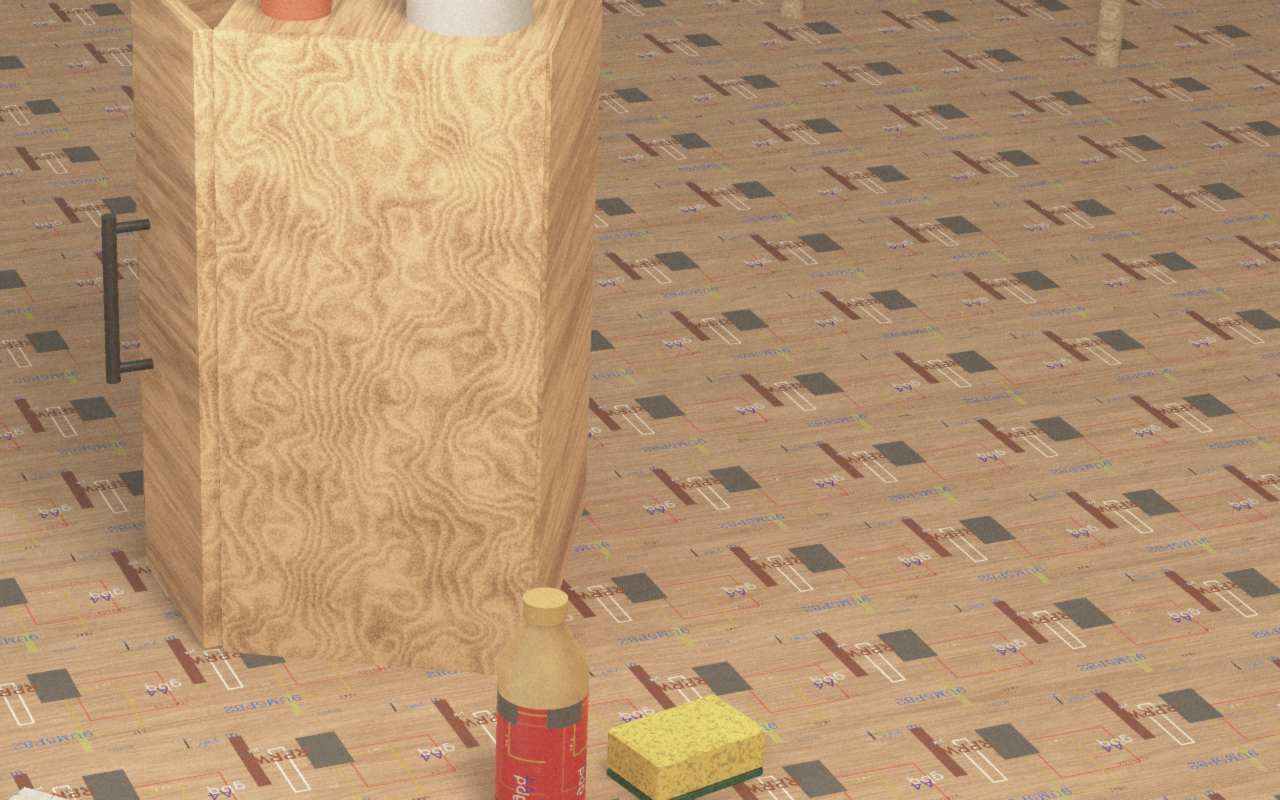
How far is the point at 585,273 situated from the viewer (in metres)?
2.62

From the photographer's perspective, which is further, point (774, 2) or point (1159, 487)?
point (774, 2)

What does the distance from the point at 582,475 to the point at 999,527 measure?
0.34 meters

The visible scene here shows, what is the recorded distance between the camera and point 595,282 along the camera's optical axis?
318.9 cm

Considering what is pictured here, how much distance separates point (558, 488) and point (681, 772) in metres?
0.31

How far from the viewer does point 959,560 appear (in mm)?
2682

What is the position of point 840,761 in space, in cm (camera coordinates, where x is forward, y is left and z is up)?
(238.6, -14.2, -25.5)

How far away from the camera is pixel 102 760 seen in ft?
7.71

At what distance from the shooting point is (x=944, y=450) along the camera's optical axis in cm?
287.2

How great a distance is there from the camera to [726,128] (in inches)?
141.78

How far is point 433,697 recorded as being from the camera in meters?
2.45

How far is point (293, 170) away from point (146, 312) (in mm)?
237

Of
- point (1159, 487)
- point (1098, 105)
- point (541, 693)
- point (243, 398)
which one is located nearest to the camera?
point (541, 693)

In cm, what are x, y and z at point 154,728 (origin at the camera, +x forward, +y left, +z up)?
(239.3, 34.4, -23.3)

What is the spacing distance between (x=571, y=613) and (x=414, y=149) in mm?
432

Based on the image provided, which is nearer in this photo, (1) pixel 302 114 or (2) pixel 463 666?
(1) pixel 302 114

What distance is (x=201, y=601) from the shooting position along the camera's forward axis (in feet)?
8.15
